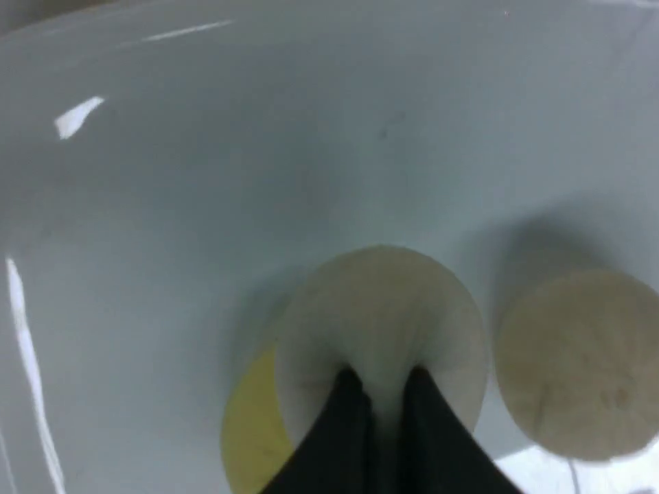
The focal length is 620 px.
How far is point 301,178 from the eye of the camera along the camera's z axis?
0.630 feet

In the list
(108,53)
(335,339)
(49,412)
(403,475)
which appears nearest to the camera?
(403,475)

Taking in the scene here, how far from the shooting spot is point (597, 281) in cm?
16.9

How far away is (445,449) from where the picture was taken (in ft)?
0.281

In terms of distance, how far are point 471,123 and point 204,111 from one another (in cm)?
8.1

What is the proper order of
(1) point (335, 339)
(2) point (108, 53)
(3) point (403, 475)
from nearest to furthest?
1. (3) point (403, 475)
2. (1) point (335, 339)
3. (2) point (108, 53)

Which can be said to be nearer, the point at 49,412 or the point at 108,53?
the point at 108,53

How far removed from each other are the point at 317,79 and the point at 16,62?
89 millimetres

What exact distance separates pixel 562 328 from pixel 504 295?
3.4 cm

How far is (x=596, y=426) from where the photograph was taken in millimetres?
163

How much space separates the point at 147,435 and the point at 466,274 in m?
0.114

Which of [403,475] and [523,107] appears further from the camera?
[523,107]

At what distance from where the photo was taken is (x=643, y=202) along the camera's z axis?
0.638 ft

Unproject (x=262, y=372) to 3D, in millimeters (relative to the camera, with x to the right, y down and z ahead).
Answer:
(-19, 36, 179)

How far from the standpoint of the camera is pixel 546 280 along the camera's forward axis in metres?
0.197

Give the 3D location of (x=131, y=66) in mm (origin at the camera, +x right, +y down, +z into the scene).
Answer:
(-56, -51, 181)

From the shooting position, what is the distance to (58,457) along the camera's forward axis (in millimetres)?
200

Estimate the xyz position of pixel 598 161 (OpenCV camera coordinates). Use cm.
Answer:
(8.5, -2.7, 19.3)

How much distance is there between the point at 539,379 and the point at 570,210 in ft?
0.193

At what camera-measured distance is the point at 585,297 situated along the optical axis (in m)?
0.166

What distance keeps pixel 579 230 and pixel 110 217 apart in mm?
146

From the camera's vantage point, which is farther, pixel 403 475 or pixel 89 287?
pixel 89 287

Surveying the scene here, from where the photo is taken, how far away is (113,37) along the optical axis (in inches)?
6.98
